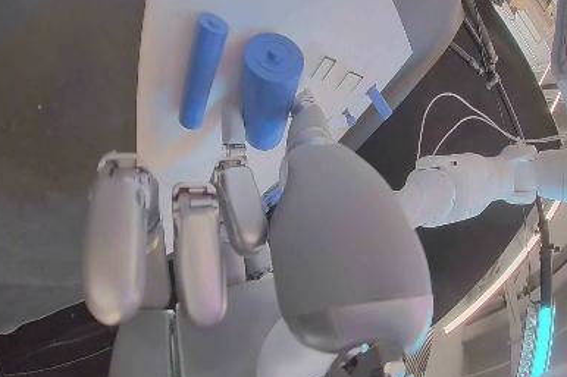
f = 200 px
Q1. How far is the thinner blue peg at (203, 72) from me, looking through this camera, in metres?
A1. 0.081 metres

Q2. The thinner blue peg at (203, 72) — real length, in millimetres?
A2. 49 millimetres

